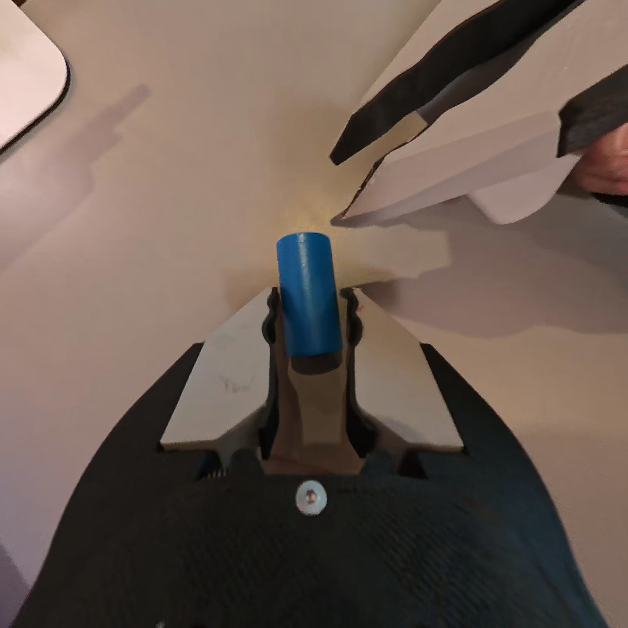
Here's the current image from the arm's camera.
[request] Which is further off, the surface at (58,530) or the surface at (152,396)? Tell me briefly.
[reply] The surface at (152,396) is farther.
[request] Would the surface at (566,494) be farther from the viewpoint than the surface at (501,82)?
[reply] Yes
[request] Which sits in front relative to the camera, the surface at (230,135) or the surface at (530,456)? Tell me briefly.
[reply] The surface at (530,456), by the look of it.
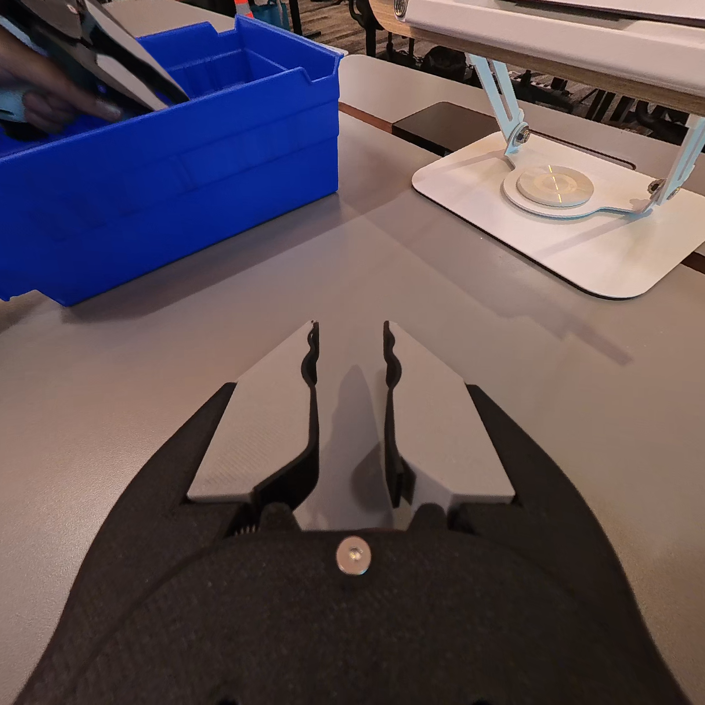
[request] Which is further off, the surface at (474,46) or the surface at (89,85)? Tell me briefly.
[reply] The surface at (89,85) is farther.
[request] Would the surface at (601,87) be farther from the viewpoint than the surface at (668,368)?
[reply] No
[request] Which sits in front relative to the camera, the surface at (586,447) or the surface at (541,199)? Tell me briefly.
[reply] The surface at (586,447), by the look of it.
